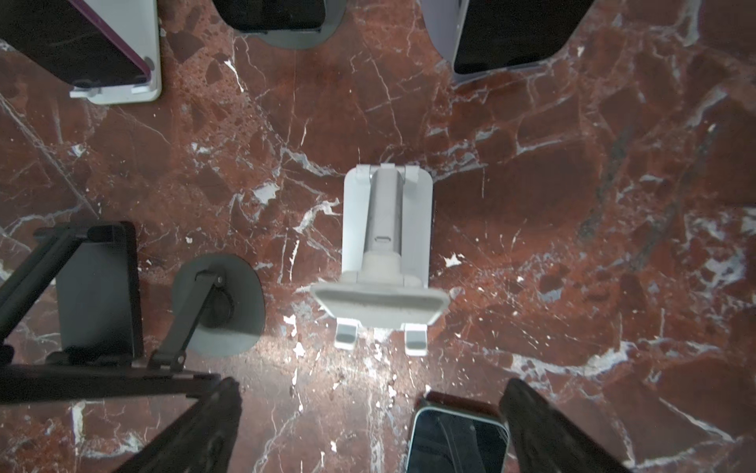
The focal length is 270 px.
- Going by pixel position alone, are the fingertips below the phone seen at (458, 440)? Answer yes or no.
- no
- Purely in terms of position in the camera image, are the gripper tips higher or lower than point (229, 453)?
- higher
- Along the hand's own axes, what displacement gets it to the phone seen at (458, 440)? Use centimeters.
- right 7.1 centimeters, down 13.6 centimeters, forward 5.6 centimeters
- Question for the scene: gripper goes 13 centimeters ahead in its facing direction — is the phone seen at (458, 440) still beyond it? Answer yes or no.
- no
